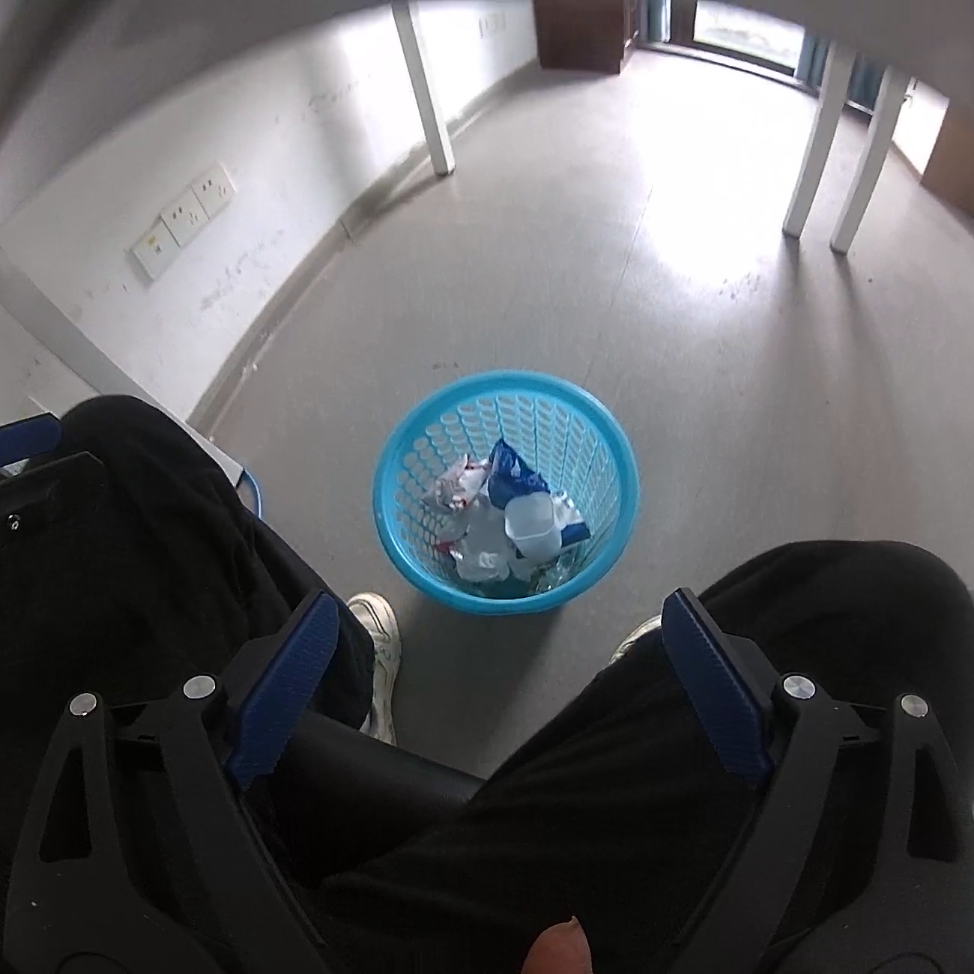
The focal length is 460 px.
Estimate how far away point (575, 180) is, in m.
1.088
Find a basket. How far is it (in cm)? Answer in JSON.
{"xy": [612, 450], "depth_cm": 47.0}
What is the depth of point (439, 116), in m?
0.988
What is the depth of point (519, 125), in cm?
129.4
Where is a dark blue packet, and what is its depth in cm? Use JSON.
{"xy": [512, 474], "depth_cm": 57.3}
